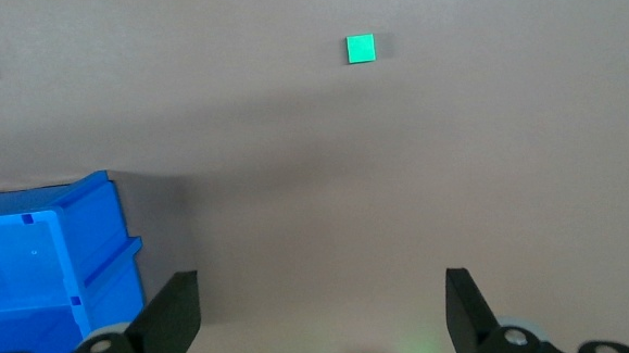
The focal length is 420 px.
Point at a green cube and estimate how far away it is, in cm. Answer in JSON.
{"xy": [361, 46], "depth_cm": 56.7}
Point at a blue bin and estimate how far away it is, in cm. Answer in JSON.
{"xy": [68, 269], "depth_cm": 51.9}
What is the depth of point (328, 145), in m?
0.623
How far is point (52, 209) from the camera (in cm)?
50.9
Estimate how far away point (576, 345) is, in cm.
69.3
